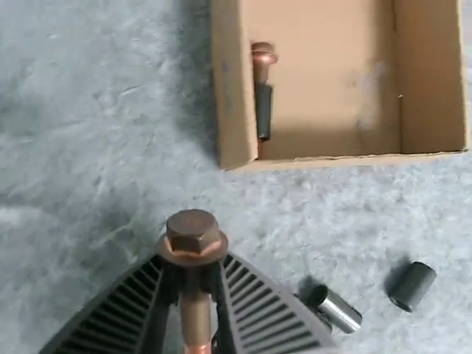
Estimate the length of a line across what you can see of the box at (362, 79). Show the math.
Actual size: about 15.9 cm
Edge pixels: (215, 85), (463, 75)
Apparent size = sqrt((463 - 215)^2 + (85 - 75)^2) = 248 px
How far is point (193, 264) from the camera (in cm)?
10.6
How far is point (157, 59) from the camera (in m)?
0.24
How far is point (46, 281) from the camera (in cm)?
21.4
